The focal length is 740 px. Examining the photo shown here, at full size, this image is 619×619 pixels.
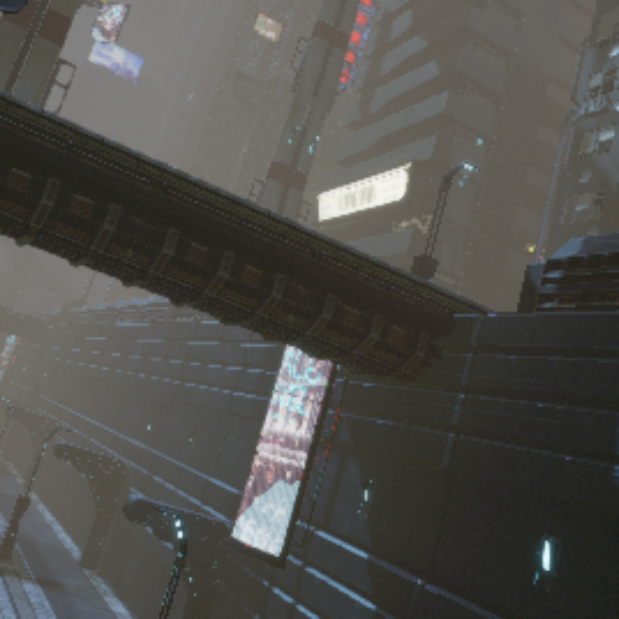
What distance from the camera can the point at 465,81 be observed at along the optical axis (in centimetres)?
4599

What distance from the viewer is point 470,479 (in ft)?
55.6

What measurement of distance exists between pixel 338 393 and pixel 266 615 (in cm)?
634

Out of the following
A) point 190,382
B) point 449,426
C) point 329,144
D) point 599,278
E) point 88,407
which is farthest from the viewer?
point 329,144

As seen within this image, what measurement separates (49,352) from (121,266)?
50.3m

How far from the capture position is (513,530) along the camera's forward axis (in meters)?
15.6

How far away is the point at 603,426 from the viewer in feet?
47.2

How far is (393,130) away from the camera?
48.8 metres

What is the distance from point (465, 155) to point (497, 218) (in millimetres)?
4311

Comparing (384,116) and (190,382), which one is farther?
(384,116)

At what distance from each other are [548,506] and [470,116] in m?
34.5

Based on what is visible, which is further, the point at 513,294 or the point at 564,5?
the point at 564,5

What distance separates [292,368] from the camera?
940 inches

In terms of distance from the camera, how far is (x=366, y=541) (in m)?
19.1

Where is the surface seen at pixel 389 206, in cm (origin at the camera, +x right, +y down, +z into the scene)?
(449, -641, 4519)

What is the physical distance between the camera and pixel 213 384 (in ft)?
97.6

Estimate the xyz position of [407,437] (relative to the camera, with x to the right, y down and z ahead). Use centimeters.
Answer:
(220, 296, 1875)

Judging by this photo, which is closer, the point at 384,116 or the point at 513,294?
the point at 513,294

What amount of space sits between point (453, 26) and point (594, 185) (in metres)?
19.6

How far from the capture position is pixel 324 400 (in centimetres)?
2158

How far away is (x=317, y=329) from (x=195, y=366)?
1588 centimetres

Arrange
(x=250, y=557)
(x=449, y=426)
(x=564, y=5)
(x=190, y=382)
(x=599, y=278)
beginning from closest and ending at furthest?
(x=599, y=278), (x=449, y=426), (x=250, y=557), (x=190, y=382), (x=564, y=5)

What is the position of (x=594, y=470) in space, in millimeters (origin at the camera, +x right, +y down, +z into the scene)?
(4861, 2709, 14266)
